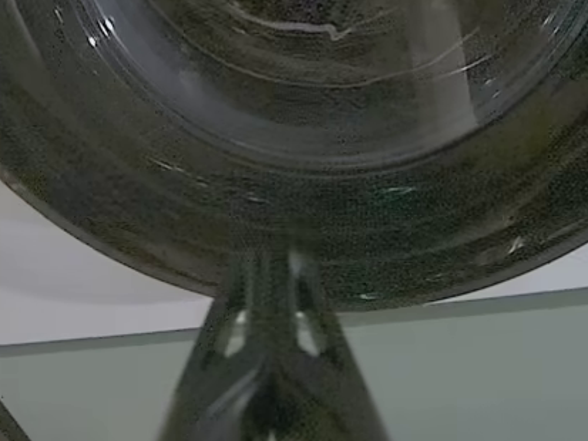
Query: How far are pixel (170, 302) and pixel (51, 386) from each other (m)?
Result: 0.208
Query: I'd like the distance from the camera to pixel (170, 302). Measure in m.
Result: 0.588
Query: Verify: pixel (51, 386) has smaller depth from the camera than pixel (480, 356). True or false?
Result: False
